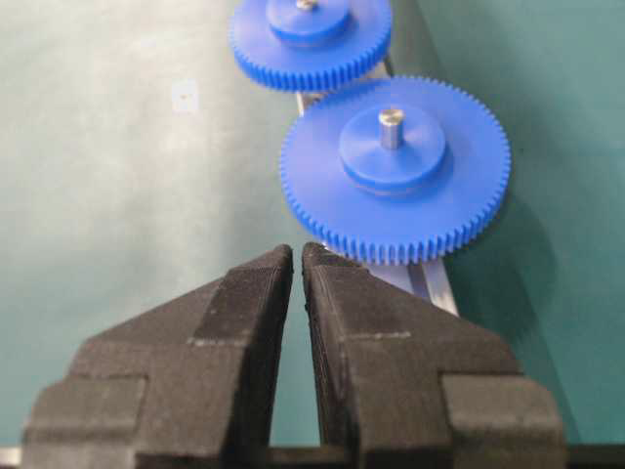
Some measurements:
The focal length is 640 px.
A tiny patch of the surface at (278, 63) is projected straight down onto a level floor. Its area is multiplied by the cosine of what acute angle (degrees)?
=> ~2°.
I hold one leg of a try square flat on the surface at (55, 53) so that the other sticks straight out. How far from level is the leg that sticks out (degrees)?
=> ~90°.
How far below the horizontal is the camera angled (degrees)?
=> ~55°.
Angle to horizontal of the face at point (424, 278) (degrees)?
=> ~14°.
